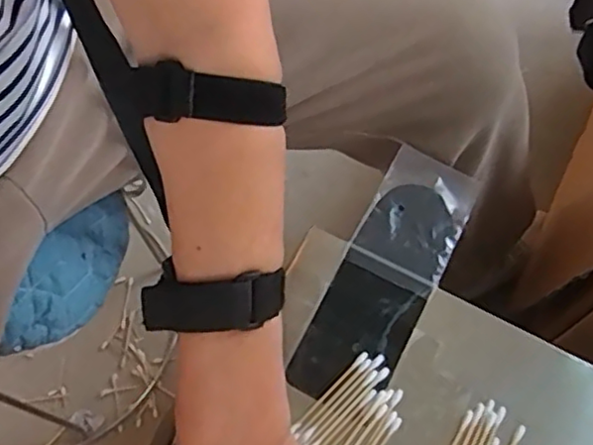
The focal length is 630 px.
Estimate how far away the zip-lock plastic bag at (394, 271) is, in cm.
43.5
